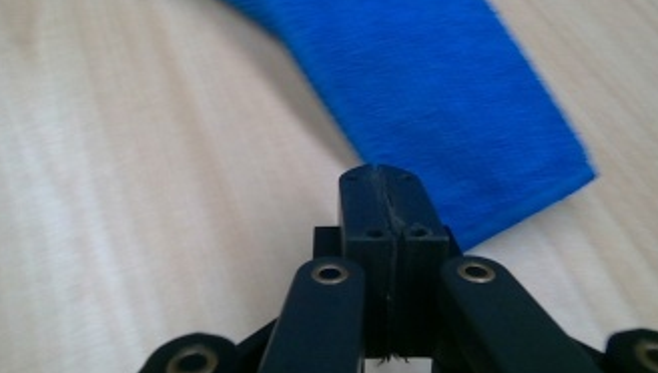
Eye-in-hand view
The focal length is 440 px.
Q1. From this vantage point, how far off is the point at <109, 39>?
A. 13.8 centimeters
B. 8.3 centimeters
A1. A.

Q2. Which of these is closer to the viewer: the point at <195, 307> or the blue cloth @ <436, 81>?
A. the blue cloth @ <436, 81>
B. the point at <195, 307>
A2. B.

Q3. How much more distant than the point at <564, 145> is the point at <496, 3>?
A. 3.8 centimeters
B. 2.7 centimeters
A3. A.

Q4. Could you estimate how far the point at <91, 163> is from the camera?
A. 23.4 centimeters
B. 12.1 centimeters
C. 6.3 centimeters
D. 45.4 centimeters
A4. B.

Q5. Distance of the point at <526, 111> from the lens?
A. 22.5 centimeters
B. 13.0 centimeters
C. 7.5 centimeters
A5. B.

Q6. What distance separates the point at <508, 177> from the camera?
A. 21.4 centimeters
B. 11.5 centimeters
A6. B.

